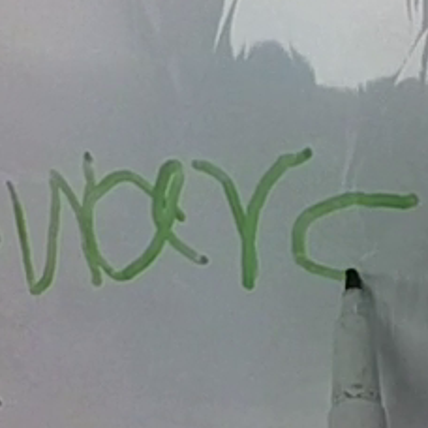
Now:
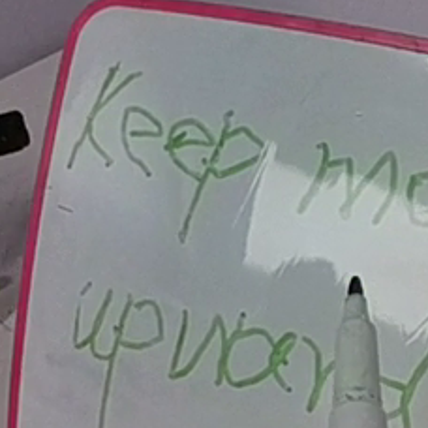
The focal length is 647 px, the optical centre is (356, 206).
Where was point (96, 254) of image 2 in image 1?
out of view
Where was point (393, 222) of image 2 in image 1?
out of view
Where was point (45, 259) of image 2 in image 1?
out of view
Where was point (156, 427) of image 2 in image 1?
[50, 370]
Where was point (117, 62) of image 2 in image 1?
out of view
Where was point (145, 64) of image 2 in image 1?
out of view
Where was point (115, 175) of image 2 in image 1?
out of view
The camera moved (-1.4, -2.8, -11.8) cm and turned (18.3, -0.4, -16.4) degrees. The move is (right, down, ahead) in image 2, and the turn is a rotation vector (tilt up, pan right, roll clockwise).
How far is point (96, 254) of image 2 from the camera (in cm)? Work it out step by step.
Match in image 1: out of view, so can't triangulate
Estimated depth ≈ 27.0 cm
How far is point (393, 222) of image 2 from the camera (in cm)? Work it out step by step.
Match in image 1: out of view, so can't triangulate
Estimated depth ≈ 23.7 cm
